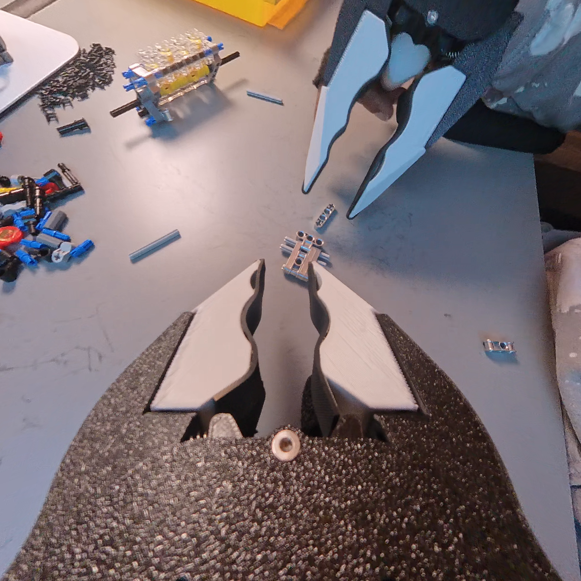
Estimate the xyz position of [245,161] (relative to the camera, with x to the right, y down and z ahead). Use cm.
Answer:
(-4.3, -12.2, 23.0)

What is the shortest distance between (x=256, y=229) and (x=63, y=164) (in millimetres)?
163

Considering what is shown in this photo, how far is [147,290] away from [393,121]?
0.311 m

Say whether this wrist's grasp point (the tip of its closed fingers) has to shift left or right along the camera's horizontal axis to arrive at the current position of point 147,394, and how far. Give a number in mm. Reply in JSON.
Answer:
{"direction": "left", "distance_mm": 39}

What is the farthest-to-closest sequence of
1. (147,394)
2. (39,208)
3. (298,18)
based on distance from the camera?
(298,18) > (39,208) > (147,394)

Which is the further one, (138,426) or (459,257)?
(459,257)

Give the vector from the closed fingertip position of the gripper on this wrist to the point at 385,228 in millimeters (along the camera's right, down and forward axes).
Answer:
(87, -42, 69)

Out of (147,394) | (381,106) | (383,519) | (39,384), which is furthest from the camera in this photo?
(381,106)

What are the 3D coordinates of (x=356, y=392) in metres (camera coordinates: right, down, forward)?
(0.018, 0.028, 0.067)

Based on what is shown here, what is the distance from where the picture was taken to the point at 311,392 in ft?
0.527

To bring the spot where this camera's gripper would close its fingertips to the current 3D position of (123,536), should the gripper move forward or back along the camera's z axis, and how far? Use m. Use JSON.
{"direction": "back", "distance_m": 0.113}

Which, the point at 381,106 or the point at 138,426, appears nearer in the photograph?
the point at 138,426

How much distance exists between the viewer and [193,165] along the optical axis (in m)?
0.220

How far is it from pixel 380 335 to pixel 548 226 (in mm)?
377

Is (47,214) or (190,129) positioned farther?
(190,129)

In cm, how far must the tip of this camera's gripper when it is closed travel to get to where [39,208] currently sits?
18.9

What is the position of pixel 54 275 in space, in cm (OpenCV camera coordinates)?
(-16.4, -1.0, 16.9)

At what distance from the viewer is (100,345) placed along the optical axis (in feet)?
0.515

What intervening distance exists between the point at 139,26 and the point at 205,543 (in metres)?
0.453

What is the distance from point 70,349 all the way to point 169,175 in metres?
0.154

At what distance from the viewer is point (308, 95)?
277mm

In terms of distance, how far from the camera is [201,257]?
189mm

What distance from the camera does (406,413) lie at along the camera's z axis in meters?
0.063

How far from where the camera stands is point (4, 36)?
0.241 meters

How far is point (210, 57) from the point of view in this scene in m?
0.230

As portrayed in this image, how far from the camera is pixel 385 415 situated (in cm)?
6.2

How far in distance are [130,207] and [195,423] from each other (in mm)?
199
